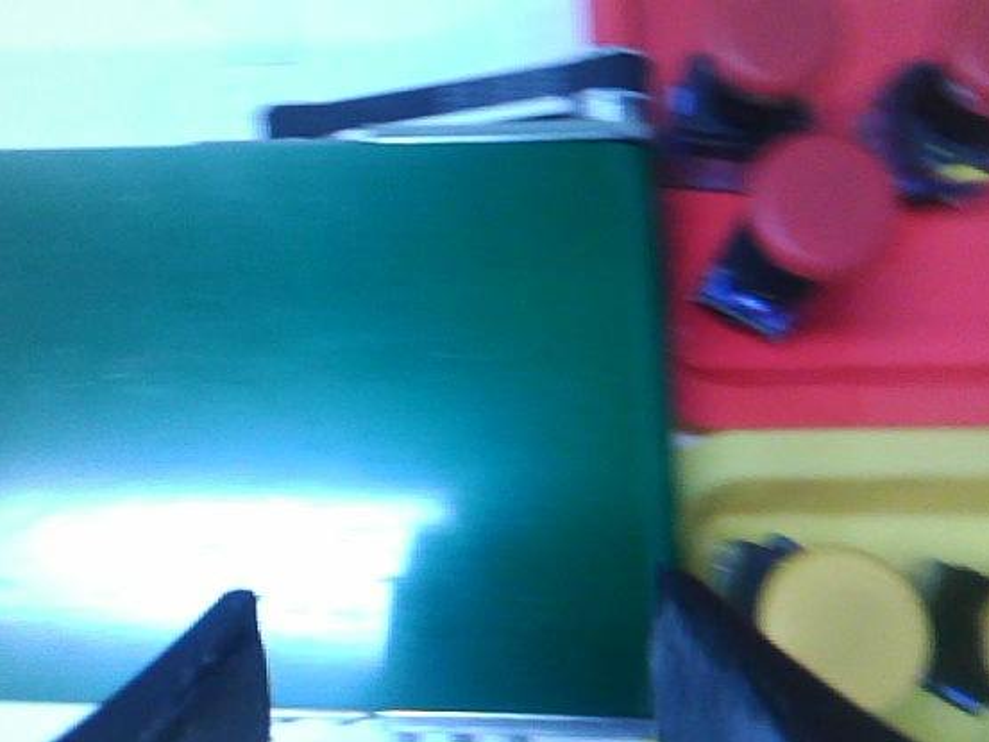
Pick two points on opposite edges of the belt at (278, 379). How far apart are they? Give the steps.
Actual size ≈ 14.8 cm
Endpoints: (278, 142), (278, 705)
Size in pixels = 705 - 142 = 563 px
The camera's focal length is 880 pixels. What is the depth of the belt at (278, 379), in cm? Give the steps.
Depth = focal length * actual size / size in pixels = 880 * 14.8 / 563 = 23.1 cm
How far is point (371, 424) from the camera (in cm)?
23.0
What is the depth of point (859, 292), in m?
0.303
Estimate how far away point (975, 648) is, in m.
0.232
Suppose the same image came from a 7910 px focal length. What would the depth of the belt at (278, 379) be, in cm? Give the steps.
Depth = focal length * actual size / size in pixels = 7910 * 14.8 / 563 = 207.9 cm
